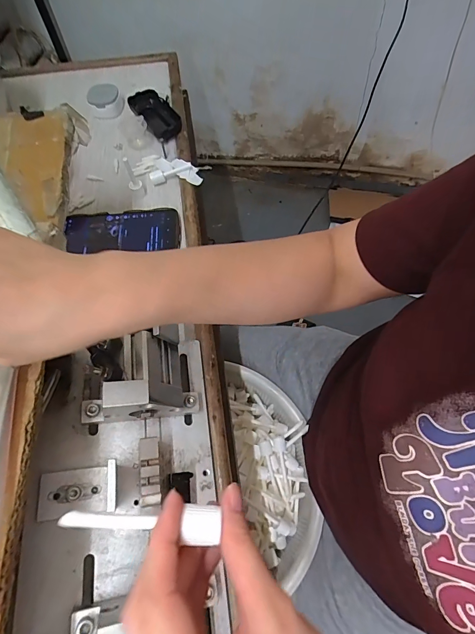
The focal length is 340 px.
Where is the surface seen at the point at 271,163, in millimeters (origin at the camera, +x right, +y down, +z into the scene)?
(154, -684, 1506)

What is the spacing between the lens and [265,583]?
0.16 metres

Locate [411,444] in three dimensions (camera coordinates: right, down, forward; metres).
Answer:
(0.112, 0.081, 0.216)

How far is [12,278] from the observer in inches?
6.72

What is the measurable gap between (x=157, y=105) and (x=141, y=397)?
54.0 cm

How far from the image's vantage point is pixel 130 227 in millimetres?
475

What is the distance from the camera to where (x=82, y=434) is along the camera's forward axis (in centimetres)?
31.2

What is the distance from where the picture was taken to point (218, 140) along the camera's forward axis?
57.75 inches

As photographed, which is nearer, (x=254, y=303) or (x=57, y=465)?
(x=254, y=303)

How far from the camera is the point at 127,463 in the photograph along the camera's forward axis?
31.3cm

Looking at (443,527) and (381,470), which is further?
(381,470)

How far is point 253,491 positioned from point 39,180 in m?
0.48

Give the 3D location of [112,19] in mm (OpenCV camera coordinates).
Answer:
(-405, -962, 1089)

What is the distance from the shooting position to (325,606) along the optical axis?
422 mm

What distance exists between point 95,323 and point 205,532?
0.12 metres

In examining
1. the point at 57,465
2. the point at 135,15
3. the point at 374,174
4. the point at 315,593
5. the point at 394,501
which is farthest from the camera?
the point at 374,174

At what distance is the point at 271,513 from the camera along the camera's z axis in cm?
49.3

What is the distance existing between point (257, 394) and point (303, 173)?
126.6 centimetres

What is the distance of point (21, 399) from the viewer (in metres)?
0.23

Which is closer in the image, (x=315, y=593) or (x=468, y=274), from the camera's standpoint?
(x=468, y=274)

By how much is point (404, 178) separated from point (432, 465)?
5.134 ft

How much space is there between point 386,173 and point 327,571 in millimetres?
1485

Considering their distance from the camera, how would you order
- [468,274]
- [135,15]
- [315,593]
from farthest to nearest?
[135,15], [315,593], [468,274]
